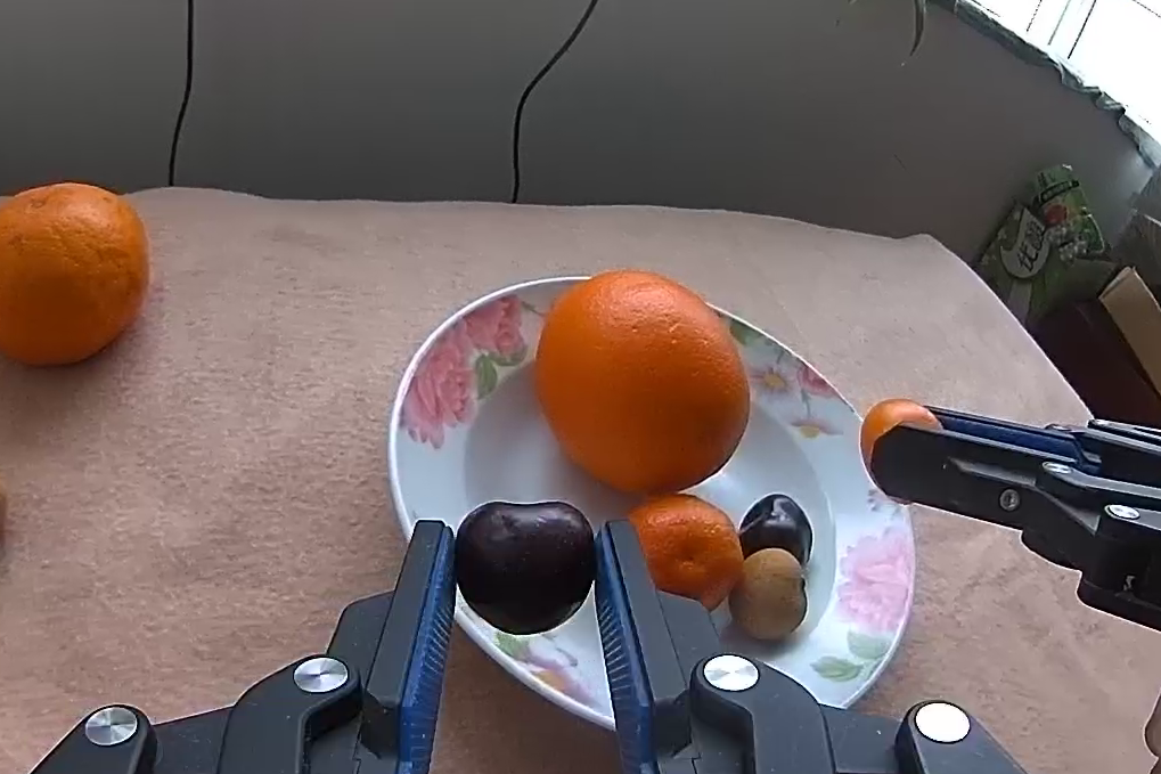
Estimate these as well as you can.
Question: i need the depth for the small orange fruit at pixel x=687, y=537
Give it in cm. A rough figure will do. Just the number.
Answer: 18

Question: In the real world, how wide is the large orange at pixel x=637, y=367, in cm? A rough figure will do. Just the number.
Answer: 6

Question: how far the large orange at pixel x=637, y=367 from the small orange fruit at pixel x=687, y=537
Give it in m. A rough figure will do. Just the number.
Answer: 0.05

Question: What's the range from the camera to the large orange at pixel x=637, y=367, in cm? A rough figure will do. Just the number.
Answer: 20

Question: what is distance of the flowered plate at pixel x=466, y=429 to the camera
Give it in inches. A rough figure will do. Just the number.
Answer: 9

